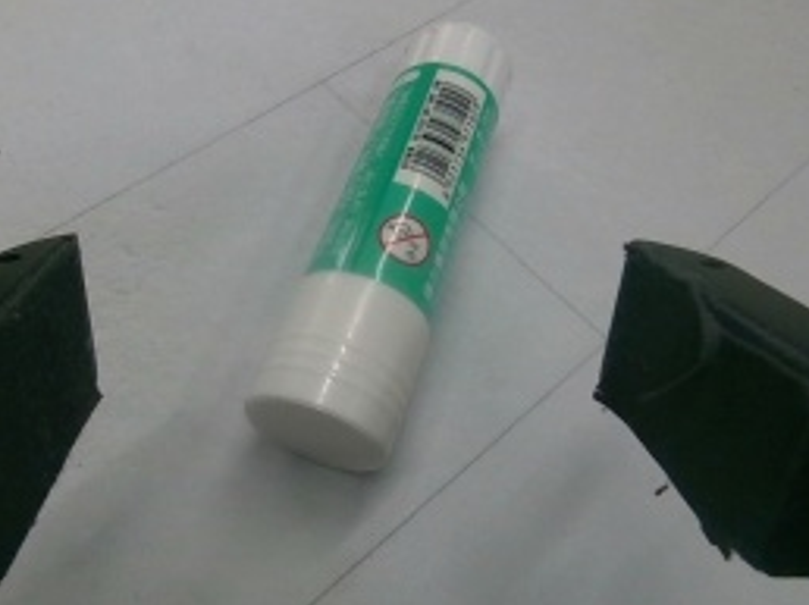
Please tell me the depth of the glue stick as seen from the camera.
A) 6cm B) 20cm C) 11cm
C
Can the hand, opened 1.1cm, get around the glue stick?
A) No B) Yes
A
